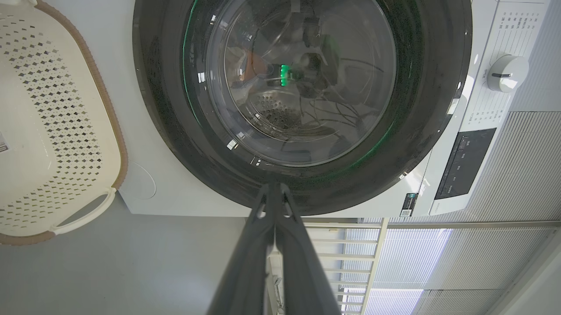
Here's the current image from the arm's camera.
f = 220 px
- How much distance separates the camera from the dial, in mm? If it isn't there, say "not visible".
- The dial sits about 267mm away.
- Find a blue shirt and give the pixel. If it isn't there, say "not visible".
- not visible
